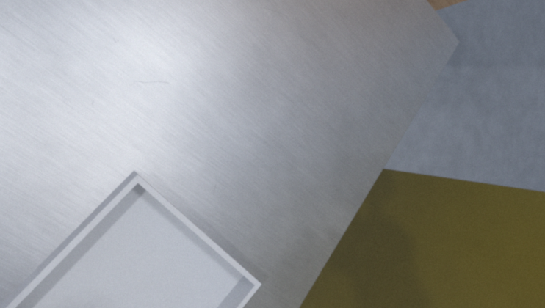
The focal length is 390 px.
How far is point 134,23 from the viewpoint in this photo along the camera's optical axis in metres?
0.307

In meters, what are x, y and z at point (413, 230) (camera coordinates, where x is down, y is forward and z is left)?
(0.161, 0.821, -0.296)

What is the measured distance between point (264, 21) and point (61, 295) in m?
0.283

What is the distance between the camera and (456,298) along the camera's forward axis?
665 mm

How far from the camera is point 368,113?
0.410 m

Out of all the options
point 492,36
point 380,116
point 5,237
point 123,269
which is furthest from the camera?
point 492,36

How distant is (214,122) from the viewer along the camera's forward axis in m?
0.340

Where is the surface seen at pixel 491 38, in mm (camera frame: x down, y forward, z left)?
(-419, 1406, -790)

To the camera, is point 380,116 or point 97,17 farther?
point 380,116

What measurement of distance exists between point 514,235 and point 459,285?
0.123 meters

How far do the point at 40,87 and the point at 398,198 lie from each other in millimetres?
799

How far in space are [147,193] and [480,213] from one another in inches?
25.34

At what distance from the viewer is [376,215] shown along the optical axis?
0.933m

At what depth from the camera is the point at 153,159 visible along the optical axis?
320 millimetres

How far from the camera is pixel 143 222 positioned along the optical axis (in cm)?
31.7

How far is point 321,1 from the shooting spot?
1.240 ft

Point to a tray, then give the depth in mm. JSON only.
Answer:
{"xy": [132, 268], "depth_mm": 316}
